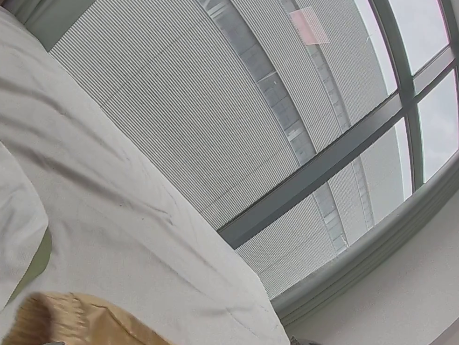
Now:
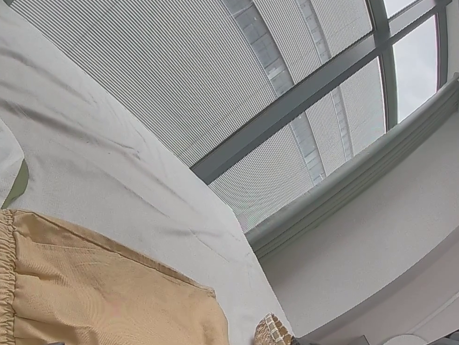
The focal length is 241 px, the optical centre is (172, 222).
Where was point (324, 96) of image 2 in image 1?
[350, 162]
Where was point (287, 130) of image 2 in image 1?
[309, 197]
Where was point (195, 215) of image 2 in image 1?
[226, 288]
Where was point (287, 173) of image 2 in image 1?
[314, 239]
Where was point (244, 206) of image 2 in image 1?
[268, 273]
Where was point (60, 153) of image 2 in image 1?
[90, 218]
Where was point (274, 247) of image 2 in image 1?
[298, 316]
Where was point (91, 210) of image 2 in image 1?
[123, 294]
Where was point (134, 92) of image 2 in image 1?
[164, 152]
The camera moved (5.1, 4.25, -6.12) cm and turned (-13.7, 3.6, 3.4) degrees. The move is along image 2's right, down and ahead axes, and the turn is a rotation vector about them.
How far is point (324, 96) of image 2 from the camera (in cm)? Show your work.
In image 1: (350, 162)
Lens distortion: too large to triangulate
Depth ~ 120.5 cm
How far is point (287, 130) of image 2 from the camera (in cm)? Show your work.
In image 1: (309, 197)
Lens distortion: too large to triangulate
Depth ~ 136.2 cm
